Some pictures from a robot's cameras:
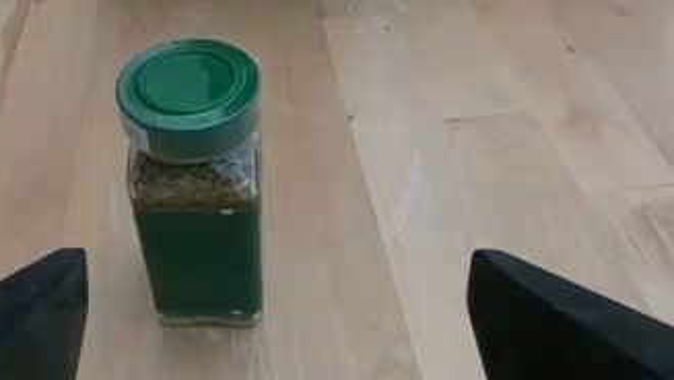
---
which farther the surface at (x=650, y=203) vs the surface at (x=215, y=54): the surface at (x=650, y=203)
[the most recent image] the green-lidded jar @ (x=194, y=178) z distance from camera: 202 millimeters
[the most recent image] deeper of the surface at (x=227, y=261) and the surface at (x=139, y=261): the surface at (x=139, y=261)
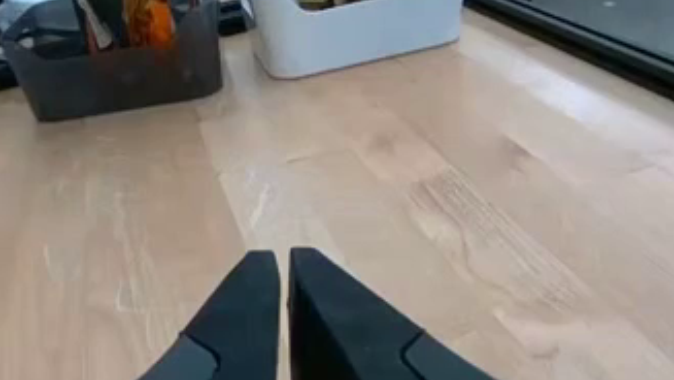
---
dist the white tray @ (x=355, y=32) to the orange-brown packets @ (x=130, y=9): 196 millimeters
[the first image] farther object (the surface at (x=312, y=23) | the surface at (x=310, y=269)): the surface at (x=312, y=23)
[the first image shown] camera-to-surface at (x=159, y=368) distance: 248 millimeters
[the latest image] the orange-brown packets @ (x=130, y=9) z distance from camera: 558 millimeters
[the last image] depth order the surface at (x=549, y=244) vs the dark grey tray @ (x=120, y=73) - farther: the dark grey tray @ (x=120, y=73)
